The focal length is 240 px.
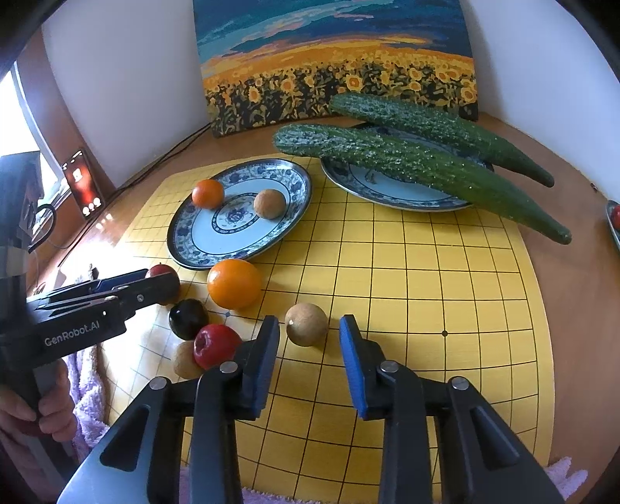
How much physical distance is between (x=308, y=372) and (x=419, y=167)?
0.155m

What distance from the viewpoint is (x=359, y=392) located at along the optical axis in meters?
0.071

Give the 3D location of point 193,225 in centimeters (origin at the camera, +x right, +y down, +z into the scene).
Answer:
(-11.9, -3.5, 22.2)

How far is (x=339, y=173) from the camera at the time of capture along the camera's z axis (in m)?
0.212

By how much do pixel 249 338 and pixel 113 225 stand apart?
14.19 inches

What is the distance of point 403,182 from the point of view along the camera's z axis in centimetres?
19.9

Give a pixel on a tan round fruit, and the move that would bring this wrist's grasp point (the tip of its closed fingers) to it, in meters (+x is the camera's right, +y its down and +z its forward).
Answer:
(270, 203), offset (-0.033, -0.082, 0.057)

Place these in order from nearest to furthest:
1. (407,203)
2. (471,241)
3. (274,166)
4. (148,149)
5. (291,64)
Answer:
1. (471,241)
2. (407,203)
3. (274,166)
4. (291,64)
5. (148,149)

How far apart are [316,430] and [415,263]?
0.406 ft

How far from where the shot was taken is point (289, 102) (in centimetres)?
34.3

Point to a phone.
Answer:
(83,182)

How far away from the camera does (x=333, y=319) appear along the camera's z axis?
14.3 cm

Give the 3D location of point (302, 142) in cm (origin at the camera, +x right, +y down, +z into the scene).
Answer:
(-0.8, -10.9, 20.2)

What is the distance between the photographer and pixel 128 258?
228 mm

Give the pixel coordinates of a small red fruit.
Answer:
(215, 344)

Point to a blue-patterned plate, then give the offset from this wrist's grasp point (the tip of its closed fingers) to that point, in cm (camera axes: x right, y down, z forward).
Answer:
(202,236), offset (-10.4, -5.9, 8.0)

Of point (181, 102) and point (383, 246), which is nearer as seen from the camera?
point (383, 246)

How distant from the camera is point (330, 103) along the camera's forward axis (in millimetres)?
262

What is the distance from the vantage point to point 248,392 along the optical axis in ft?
0.226

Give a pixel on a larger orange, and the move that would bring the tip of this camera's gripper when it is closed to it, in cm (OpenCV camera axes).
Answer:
(234, 283), offset (-4.7, -2.2, 1.0)

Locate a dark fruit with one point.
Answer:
(189,318)

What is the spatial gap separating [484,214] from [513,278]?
0.065 m

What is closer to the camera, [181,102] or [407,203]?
[407,203]
